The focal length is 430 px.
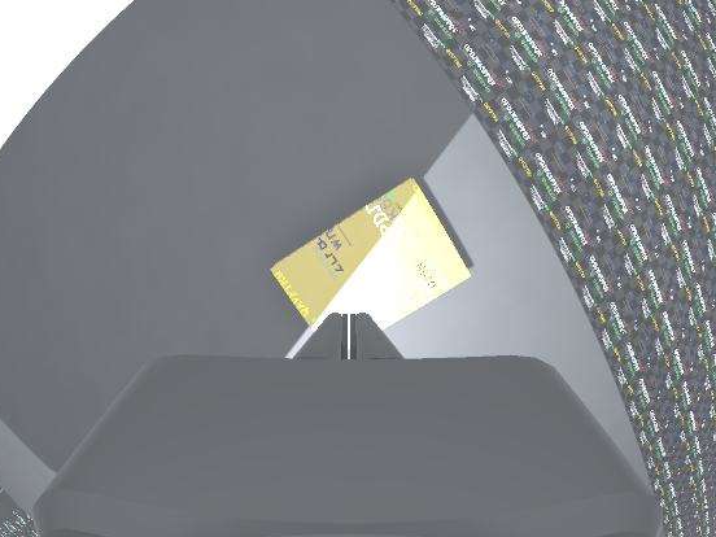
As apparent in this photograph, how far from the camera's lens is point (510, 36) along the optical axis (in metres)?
0.973

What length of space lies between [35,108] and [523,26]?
44.28 inches

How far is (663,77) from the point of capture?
98.0 centimetres

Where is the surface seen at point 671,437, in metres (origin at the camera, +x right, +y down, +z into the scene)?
(1.243, 0.664, 1.269)

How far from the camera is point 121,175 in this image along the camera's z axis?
0.455 metres

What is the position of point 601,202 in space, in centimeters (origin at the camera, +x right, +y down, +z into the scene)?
(69.8, -18.7, 107.3)

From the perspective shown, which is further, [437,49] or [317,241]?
[437,49]

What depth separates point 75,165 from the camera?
45.1cm

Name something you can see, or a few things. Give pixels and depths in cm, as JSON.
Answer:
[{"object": "book", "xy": [374, 262], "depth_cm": 45.5}]

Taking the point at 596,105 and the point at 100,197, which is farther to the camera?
the point at 596,105

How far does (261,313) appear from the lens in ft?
1.620

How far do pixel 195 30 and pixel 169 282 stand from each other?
30.6 cm

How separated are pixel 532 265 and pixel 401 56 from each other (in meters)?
0.285

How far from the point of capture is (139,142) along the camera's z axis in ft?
1.465

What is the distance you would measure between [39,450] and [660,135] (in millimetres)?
1721

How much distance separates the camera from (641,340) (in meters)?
1.170

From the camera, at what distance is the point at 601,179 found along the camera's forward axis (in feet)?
3.471
